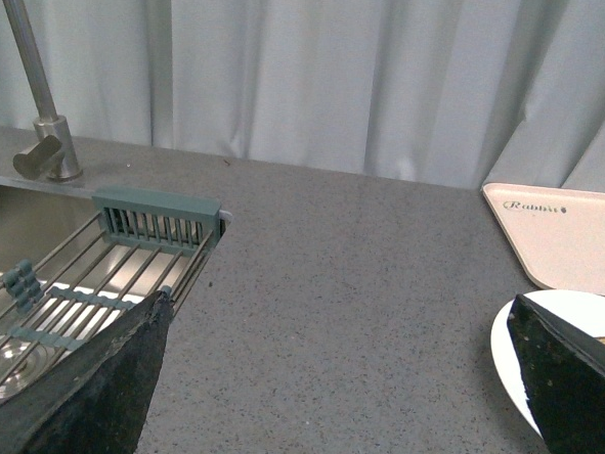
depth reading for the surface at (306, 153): 0.694m
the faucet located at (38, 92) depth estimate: 0.551m
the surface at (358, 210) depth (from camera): 0.614m
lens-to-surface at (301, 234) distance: 0.547m
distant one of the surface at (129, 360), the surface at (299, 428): The surface at (299, 428)
